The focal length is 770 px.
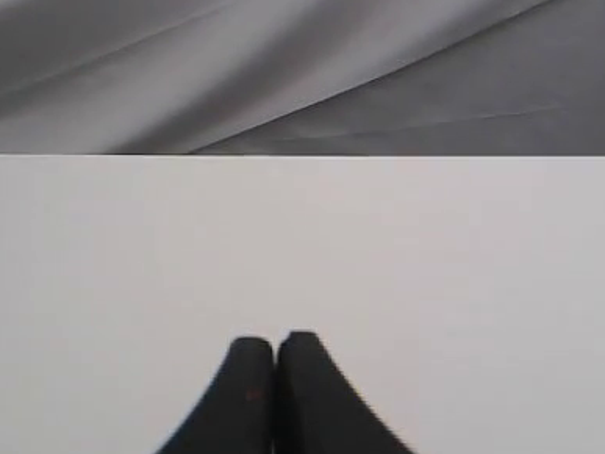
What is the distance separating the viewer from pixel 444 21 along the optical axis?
1030mm

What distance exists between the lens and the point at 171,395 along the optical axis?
16.12 inches

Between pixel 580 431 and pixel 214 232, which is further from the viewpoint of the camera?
pixel 214 232

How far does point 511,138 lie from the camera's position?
1.131 meters

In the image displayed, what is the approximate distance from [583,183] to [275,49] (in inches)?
21.09

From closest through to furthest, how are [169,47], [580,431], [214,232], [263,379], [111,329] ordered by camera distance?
[263,379]
[580,431]
[111,329]
[214,232]
[169,47]

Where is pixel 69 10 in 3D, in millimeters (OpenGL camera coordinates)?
(-298, 277, -972)

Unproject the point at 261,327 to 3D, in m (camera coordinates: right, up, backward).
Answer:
(-0.024, -0.060, -0.456)

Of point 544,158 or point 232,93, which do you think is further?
point 232,93

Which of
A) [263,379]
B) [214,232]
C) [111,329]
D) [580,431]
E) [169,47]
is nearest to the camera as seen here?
[263,379]

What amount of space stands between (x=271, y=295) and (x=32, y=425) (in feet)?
0.534

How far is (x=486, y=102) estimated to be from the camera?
1100 mm

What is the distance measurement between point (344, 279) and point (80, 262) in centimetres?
18.4

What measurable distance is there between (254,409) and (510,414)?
324 mm

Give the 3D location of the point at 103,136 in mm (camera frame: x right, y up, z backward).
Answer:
(-280, 127, -1072)

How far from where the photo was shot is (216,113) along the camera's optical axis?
107.3cm

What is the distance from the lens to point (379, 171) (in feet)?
2.097

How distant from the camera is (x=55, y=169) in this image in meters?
0.660

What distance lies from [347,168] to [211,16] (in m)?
0.444

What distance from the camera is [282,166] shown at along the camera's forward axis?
65.3cm

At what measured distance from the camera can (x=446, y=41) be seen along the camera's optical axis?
1046 mm

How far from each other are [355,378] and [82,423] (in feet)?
0.475

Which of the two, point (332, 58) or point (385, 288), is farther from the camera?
point (332, 58)
